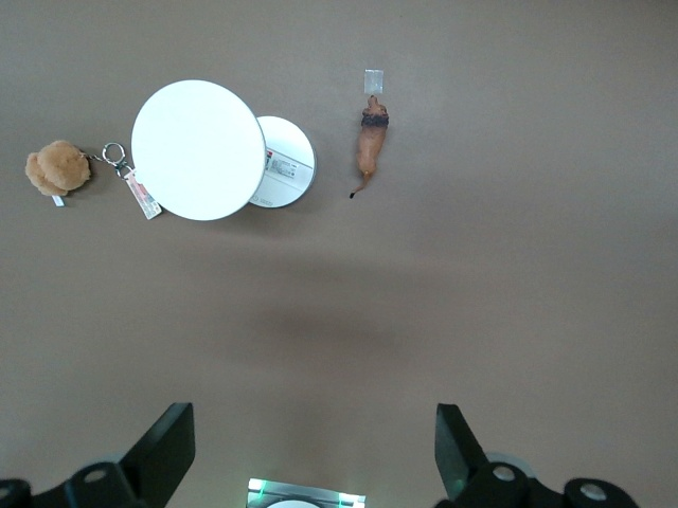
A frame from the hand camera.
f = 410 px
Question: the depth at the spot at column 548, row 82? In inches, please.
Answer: The depth is 21.1 in.

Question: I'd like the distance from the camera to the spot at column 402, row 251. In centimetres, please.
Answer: It's 58.8 cm away.

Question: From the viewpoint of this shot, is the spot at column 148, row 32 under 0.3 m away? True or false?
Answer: false

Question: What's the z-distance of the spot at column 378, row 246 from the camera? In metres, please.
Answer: The camera is 0.587 m from the spot at column 378, row 246.

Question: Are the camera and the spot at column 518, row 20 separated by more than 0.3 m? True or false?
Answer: true

